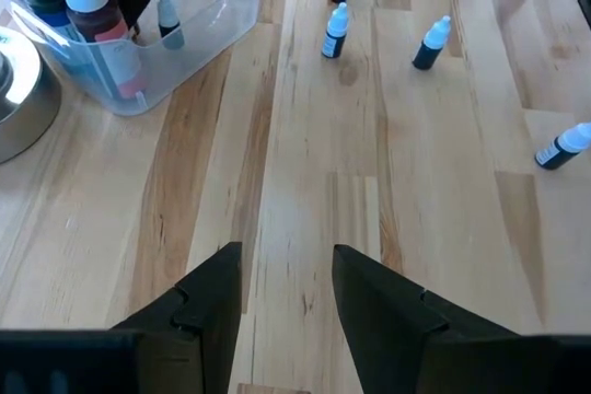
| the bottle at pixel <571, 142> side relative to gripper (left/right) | right |
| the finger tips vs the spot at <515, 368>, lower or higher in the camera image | higher |
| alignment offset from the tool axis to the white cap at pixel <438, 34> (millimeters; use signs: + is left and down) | -142, -87 |
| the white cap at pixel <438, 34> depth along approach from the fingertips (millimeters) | 240 |
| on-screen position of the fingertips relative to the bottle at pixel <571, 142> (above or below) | below |
